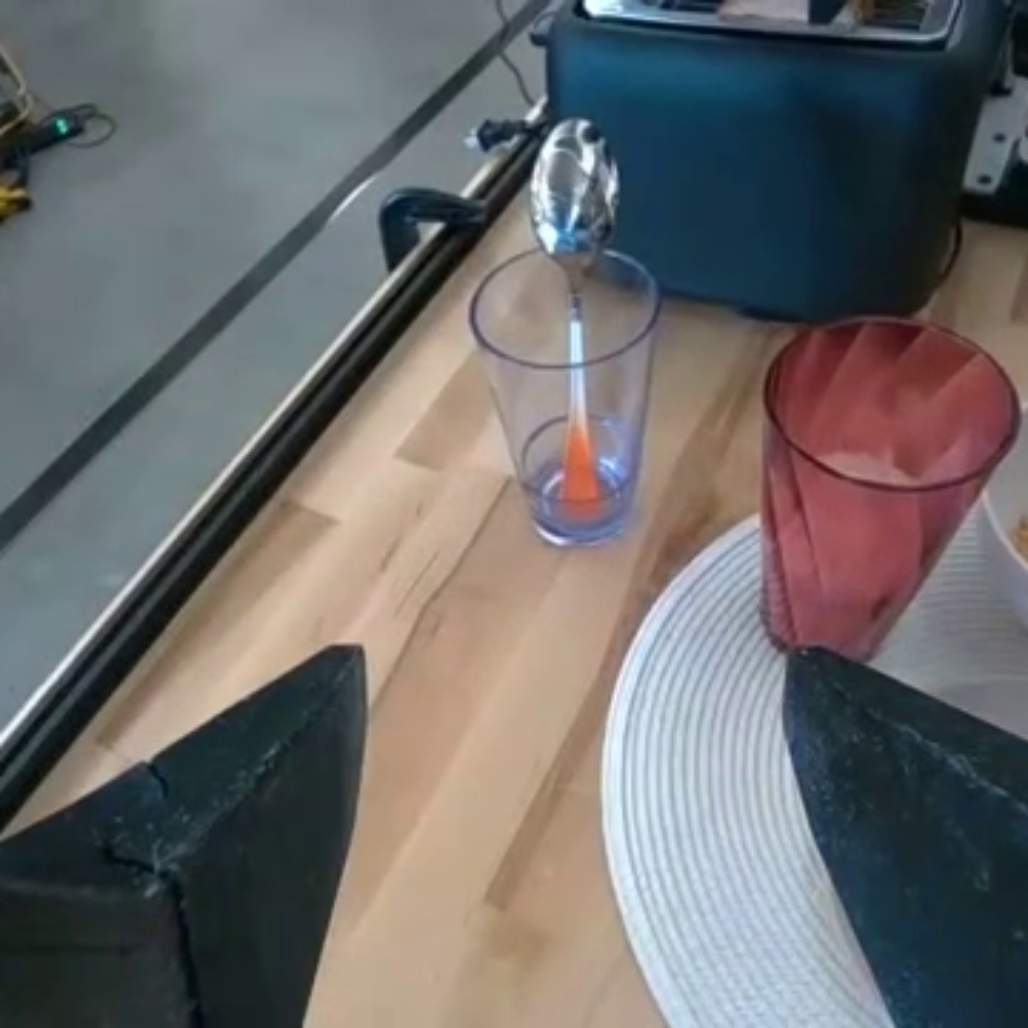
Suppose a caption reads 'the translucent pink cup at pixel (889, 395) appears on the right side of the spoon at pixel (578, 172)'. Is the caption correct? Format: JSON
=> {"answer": "yes"}
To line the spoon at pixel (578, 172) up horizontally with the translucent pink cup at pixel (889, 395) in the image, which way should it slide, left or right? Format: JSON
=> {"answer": "right"}
